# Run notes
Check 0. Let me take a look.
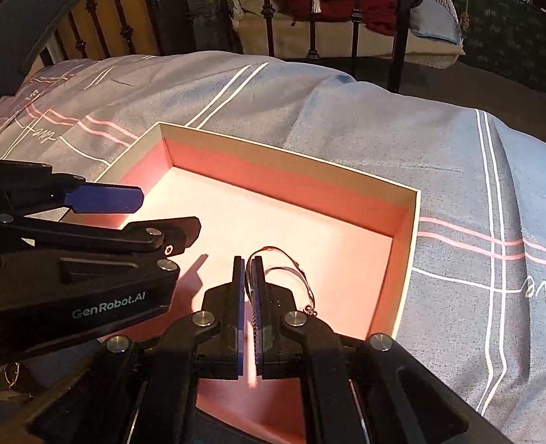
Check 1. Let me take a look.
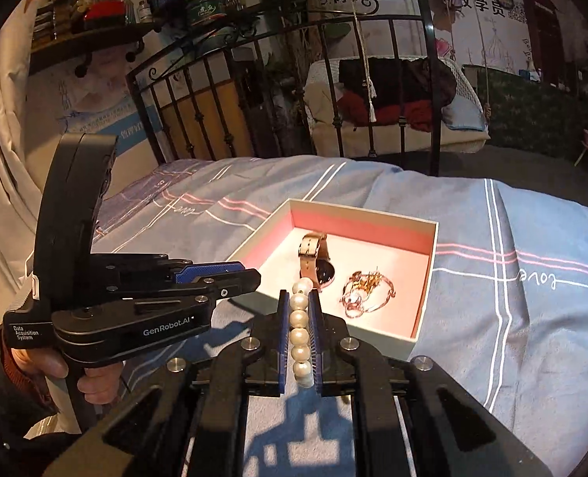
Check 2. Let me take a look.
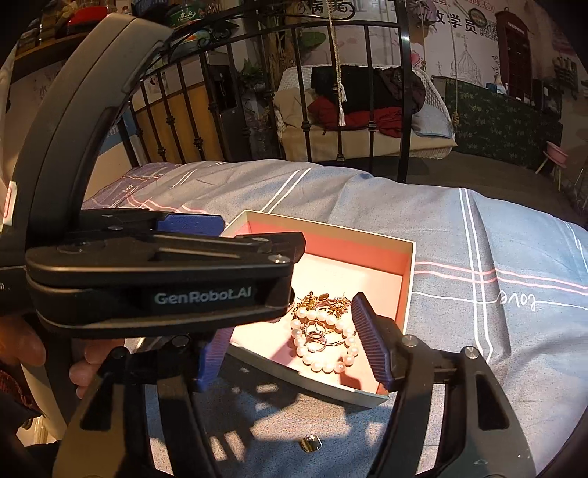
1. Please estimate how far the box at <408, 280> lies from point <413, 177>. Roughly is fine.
144 centimetres
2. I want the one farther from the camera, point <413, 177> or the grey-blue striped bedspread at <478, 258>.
point <413, 177>
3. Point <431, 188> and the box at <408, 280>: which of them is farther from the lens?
point <431, 188>
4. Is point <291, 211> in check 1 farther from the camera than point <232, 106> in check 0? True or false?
true
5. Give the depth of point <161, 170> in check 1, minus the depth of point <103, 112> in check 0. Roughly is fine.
51 centimetres
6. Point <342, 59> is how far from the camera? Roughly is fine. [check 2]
169 centimetres
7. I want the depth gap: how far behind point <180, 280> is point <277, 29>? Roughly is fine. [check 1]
42 centimetres
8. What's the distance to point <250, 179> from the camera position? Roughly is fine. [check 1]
50 centimetres
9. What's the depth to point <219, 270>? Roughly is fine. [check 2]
6 centimetres
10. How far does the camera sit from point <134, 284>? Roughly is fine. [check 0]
7 centimetres
